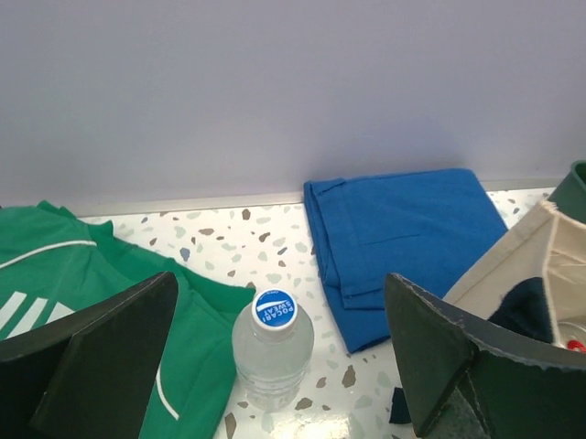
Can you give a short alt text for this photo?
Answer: Gripper over a bottle and folded cloths on a speckled surface
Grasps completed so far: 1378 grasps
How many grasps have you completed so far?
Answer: I have completed 1378 grasps so far.
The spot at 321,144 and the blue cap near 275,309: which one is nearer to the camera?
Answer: The blue cap near 275,309
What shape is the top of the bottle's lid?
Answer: Round, like a disc
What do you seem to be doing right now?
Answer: I seem to be reaching between my fingers for a clear plastic bottle.
